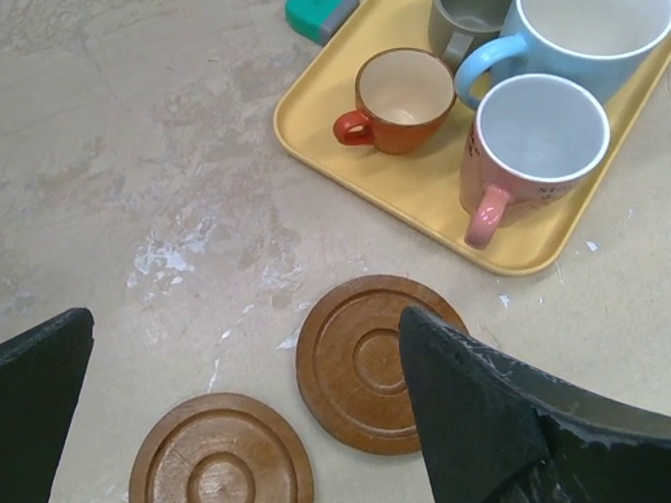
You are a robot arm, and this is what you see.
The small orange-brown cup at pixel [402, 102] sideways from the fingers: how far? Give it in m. Right 0.097 meters
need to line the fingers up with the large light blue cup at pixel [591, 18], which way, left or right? Right
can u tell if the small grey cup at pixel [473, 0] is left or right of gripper Right
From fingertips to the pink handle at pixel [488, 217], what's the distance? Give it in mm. 181 millimeters
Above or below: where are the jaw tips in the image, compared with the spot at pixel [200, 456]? Above
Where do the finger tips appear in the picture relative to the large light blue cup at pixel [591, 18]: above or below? Below
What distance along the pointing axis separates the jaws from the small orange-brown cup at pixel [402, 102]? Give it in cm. 21.0 centimeters
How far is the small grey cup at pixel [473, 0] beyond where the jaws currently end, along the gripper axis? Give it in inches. 11.7 inches
